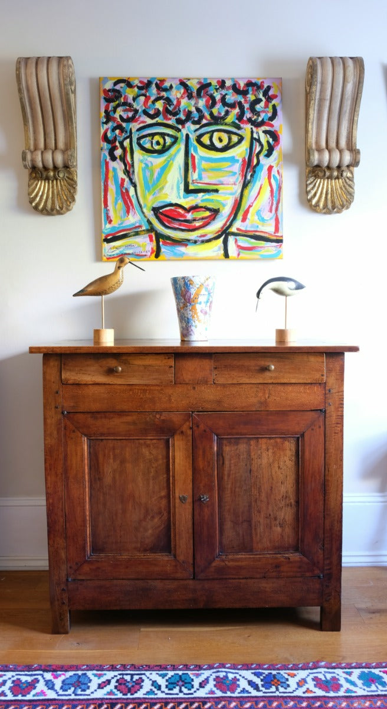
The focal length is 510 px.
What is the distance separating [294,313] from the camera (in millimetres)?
2182

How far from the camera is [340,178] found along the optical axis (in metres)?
2.12

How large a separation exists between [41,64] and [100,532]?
1782 millimetres

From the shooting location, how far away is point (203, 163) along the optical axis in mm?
2111

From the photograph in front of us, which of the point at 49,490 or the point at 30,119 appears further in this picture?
the point at 30,119

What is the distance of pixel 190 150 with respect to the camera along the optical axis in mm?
2107

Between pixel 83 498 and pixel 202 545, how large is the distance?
1.37 feet

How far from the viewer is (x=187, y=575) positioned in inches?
65.7

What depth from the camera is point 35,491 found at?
7.22 ft

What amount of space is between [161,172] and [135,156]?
12cm

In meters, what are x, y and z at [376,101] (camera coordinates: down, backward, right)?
(-1.07, -2.14, 0.77)

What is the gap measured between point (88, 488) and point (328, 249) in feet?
4.53

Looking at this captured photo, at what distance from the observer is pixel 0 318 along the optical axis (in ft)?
7.11

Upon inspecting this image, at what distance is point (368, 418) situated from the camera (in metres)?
2.23

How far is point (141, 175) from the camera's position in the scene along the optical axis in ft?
6.92

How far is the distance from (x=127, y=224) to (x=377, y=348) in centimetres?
120

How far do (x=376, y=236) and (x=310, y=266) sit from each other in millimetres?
314

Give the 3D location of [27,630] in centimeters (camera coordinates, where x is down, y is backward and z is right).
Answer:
(93, -172, -56)

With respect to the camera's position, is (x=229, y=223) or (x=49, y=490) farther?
(x=229, y=223)

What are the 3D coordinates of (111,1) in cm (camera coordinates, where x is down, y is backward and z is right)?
(-145, -209, -34)

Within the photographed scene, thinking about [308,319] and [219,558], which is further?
[308,319]
